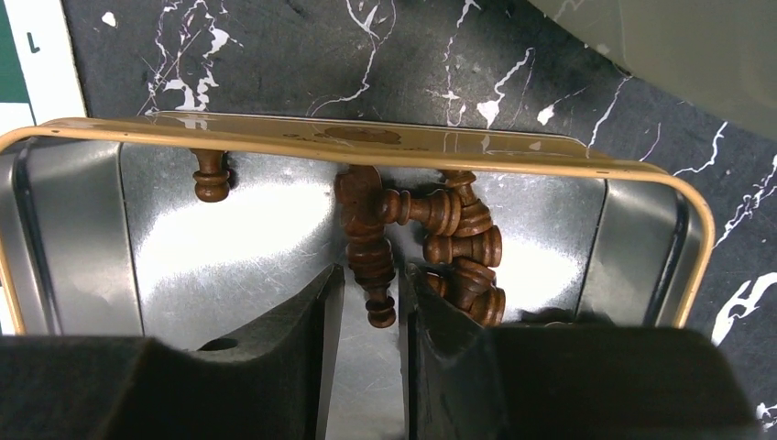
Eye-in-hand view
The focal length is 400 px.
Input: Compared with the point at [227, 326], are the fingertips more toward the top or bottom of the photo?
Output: top
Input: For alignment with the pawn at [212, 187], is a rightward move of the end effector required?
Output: nope
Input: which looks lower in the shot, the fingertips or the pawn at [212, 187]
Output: the fingertips
